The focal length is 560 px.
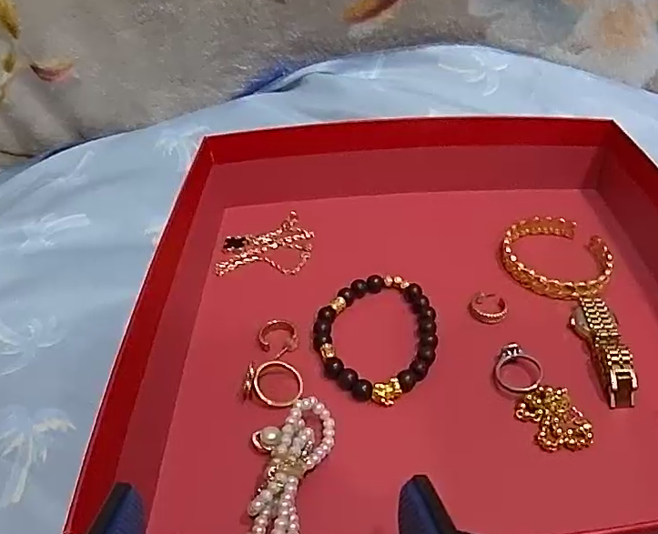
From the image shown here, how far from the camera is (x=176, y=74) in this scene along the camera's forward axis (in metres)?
0.412

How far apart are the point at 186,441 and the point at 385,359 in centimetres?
8.6

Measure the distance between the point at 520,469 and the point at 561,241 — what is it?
5.64 inches

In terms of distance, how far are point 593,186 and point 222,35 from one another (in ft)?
0.920

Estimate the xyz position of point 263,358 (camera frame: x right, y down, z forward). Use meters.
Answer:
(-0.027, 0.038, 0.232)

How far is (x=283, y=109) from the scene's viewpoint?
392 millimetres

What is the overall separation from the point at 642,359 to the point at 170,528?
20.4 cm

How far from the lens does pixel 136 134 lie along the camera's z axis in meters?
0.413

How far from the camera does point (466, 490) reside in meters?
0.177

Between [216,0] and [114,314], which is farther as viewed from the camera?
[216,0]

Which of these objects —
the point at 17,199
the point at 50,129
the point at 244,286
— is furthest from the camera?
the point at 50,129

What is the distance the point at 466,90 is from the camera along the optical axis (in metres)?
0.375

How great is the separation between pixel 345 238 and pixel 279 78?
17.8 centimetres

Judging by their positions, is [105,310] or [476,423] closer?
[476,423]

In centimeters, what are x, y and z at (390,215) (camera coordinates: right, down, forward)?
(3.4, -2.9, 31.0)

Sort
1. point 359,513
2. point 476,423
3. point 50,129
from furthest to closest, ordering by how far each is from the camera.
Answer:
point 50,129
point 476,423
point 359,513

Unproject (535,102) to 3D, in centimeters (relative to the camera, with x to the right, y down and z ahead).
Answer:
(14.5, -11.7, 36.2)

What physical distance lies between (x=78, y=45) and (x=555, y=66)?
35.9 cm

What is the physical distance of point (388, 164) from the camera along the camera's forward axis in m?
0.316

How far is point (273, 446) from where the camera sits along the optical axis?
189 millimetres

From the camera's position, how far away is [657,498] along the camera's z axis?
0.164m

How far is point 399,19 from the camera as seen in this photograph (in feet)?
1.256

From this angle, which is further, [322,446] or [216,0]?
[216,0]
